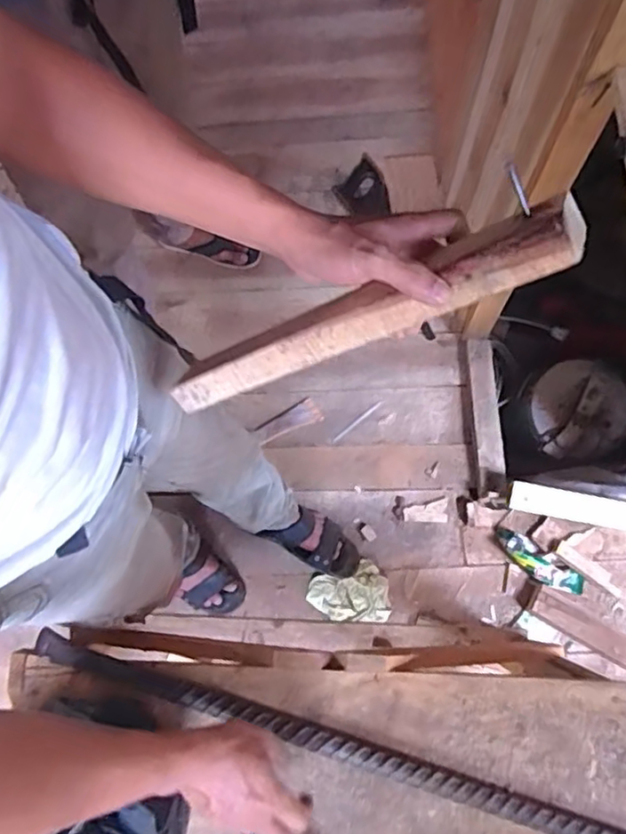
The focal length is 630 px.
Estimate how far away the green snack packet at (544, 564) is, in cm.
133.8
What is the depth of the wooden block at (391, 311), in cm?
50.7
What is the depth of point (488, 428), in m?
1.373
